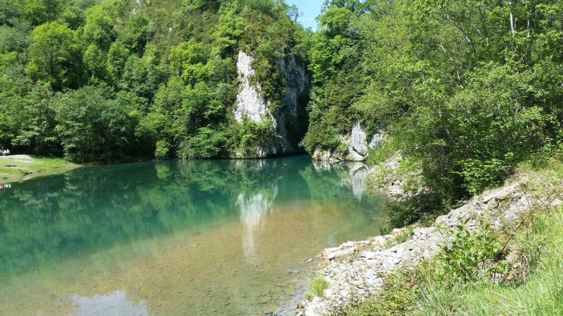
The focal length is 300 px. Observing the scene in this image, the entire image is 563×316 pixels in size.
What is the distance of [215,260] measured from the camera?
33.4ft

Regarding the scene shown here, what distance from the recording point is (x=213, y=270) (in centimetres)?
944

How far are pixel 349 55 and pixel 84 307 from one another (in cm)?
4054

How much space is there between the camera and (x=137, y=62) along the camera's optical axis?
5591cm

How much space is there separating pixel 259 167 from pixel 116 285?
92.3 feet

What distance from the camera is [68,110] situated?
39.8 meters

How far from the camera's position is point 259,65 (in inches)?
1874

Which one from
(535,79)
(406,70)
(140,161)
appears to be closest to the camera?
(535,79)

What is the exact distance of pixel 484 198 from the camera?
7.61 meters

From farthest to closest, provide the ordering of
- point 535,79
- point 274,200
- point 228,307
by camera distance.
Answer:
1. point 274,200
2. point 535,79
3. point 228,307

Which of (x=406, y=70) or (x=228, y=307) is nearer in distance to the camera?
(x=228, y=307)

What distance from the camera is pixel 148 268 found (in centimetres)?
980

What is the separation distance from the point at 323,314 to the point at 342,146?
116 ft

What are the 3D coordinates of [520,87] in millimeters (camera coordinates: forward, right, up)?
(8453, 6734, 2001)

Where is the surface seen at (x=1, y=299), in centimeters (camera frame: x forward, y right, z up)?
(832, -777, -394)

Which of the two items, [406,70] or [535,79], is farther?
[406,70]

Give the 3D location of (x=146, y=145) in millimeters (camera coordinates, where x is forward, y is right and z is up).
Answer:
(47781, -21534, 1996)

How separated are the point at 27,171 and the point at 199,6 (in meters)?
44.2

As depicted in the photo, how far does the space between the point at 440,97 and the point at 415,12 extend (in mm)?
3776

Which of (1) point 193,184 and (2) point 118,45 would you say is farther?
(2) point 118,45

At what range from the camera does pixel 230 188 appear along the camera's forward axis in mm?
24625

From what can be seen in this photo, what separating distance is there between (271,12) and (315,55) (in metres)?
17.6

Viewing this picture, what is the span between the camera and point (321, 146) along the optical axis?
42.1 metres
